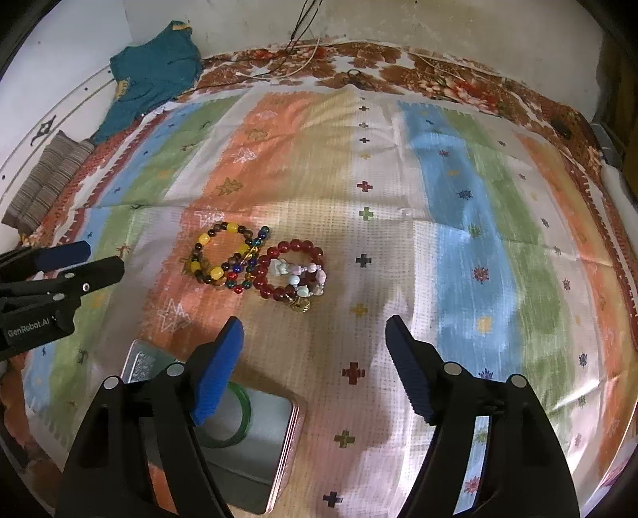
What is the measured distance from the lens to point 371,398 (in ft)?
0.571

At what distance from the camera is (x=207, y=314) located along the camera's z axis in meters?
0.228

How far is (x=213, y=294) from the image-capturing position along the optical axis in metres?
0.241

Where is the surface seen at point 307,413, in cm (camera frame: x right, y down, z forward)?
(-0.9, 12.7, 17.7)

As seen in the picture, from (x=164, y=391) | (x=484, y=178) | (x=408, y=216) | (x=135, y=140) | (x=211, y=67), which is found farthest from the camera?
(x=211, y=67)

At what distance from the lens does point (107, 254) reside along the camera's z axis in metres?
0.266

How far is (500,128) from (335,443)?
2.308 feet

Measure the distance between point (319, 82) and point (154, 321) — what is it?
0.632m

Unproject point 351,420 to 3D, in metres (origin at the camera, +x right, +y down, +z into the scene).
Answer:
(0.027, 0.128, 0.165)

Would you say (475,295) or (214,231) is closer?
(475,295)

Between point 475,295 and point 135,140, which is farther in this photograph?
point 135,140

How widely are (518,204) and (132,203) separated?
2.071 ft

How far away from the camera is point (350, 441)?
0.506ft

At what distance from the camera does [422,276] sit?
0.233 metres

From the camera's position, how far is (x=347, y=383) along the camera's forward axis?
0.185 m

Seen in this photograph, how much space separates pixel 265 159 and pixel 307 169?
73 millimetres

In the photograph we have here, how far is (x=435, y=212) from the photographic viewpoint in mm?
275

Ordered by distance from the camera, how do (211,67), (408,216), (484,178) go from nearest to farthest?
1. (408,216)
2. (484,178)
3. (211,67)

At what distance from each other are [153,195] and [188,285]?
0.625 feet

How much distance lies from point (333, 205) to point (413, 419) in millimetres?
235

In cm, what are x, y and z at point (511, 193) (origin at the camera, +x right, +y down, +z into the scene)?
(32.2, -11.2, 30.3)

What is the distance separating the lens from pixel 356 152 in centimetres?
33.9

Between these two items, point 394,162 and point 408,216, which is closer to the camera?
point 408,216
